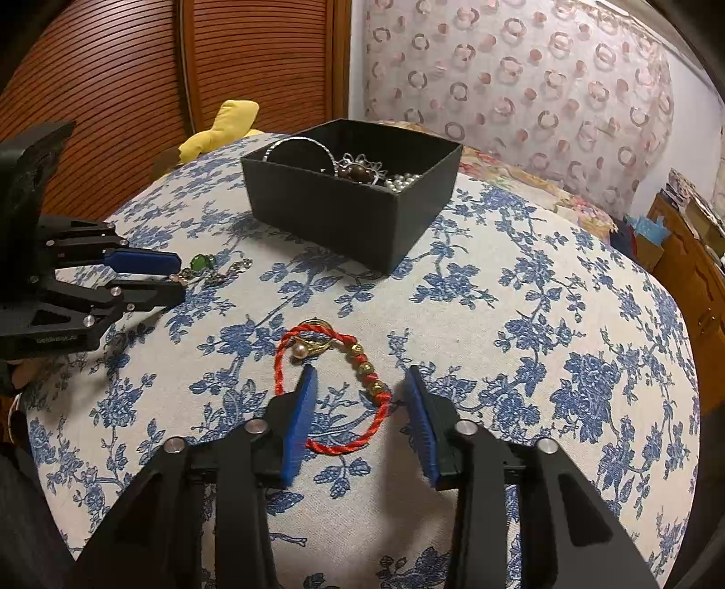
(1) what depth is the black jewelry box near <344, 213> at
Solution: 15.5 centimeters.
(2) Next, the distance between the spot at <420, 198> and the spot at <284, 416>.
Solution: 13.7 centimeters.
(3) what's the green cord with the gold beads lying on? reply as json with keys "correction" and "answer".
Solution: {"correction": "the cord with the gold beads is red, not green", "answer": "a white tablecloth with a blue floral pattern"}
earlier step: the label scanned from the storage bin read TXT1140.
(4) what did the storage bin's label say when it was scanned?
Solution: the label on the storage bin read TXT1140.
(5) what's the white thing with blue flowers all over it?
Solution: it's a tablecloth covering the table.
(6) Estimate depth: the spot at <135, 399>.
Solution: 11.3 centimeters.
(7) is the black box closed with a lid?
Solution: no, the black box is open at the top.
